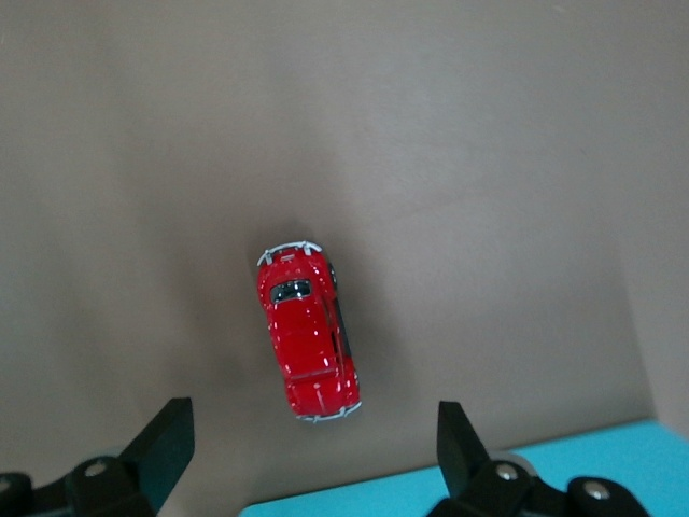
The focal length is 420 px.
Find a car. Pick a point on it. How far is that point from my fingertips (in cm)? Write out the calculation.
Where the fingertips would meet: pixel (319, 411), depth ≈ 16.4 cm
Car: pixel (297, 280), depth ≈ 23.8 cm
Ahead = object depth − fingertip depth = 23.8 − 16.4 = 7.4 cm
Right of the fingertips ≈ -1.7 cm
Down from the fingertips ≈ -4.8 cm
Distance = √(ahead² + right² + down²) = √(7.4² + (-1.7)² + (-4.8)²) = 9.0 cm
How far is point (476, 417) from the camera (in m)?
0.28
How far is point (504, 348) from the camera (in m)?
0.28
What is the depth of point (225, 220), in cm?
26.4
